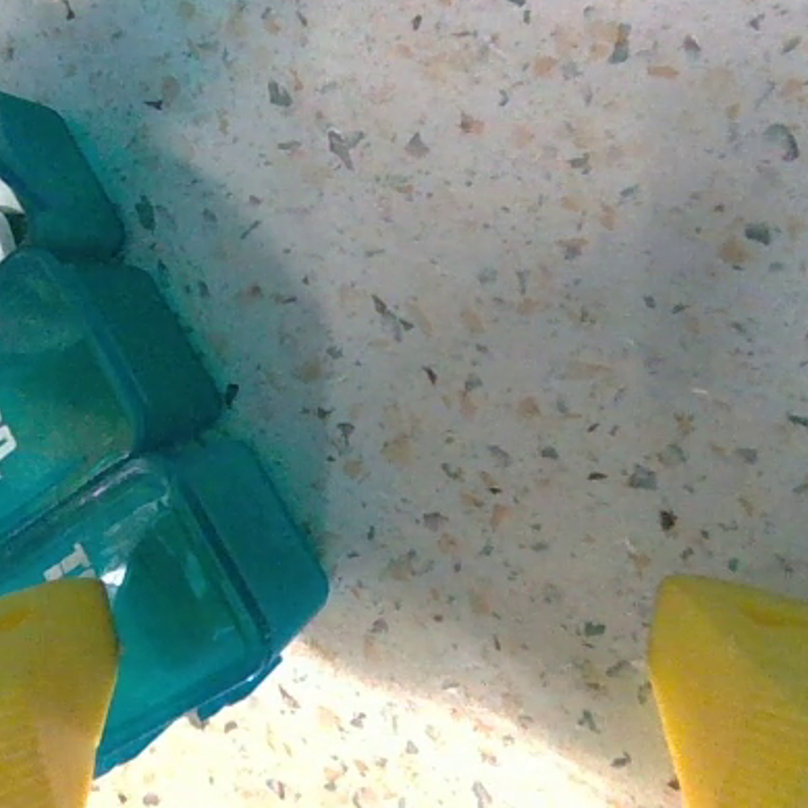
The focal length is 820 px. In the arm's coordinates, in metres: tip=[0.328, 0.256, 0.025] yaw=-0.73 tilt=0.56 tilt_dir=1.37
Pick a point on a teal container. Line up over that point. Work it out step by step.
Teal container: at (59, 372)
Going straight down, the gripper lands at: (415, 581)
Offset right in the picture ≈ -0.037 m
Offset up in the picture ≈ 0.028 m
Picture right, in the arm's axes = (cos(yaw), sin(yaw)) = (cos(-0.73), sin(-0.73)) = (0.745, -0.667)
Picture up, in the arm's axes = (-sin(yaw), cos(yaw)) = (0.667, 0.745)
Move = offset right × picture right + offset up × picture up = -0.037 × (0.745, -0.667) + 0.028 × (0.667, 0.745) = (-0.009, 0.046) m
New position = tip + move = (0.328, 0.256) + (-0.009, 0.046) = (0.319, 0.302) m
Length of the move = √((-0.009)² + 0.046²) = 0.047 m
Already lined up (within 0.02 m)? 0.047 ≥ 0.02, so no
